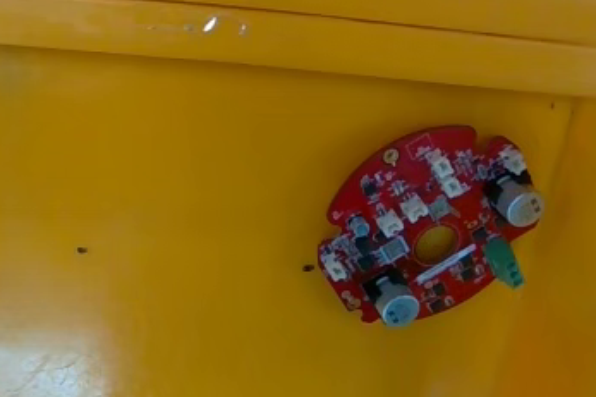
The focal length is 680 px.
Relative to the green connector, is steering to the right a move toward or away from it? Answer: toward
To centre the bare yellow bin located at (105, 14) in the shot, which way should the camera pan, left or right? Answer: left
